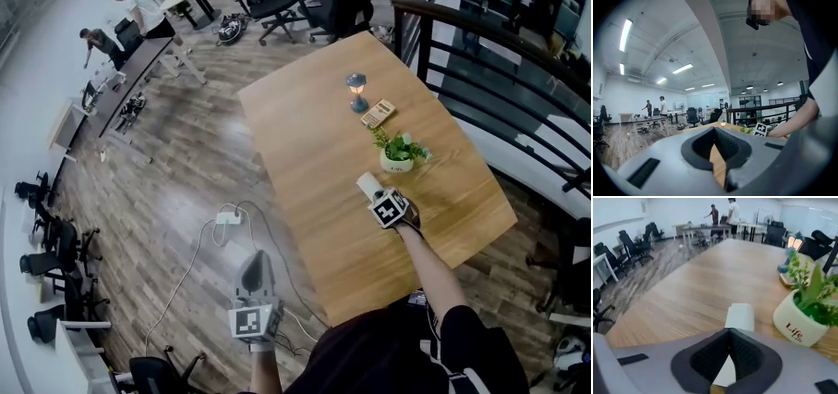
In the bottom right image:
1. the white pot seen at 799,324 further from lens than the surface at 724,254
No.
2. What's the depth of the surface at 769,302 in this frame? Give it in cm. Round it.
27 centimeters.
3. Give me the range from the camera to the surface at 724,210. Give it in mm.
3688 millimeters.
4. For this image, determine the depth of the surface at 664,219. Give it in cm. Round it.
380 centimeters.
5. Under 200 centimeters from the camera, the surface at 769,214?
No.
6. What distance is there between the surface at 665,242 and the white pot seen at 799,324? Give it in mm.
5416 millimeters.
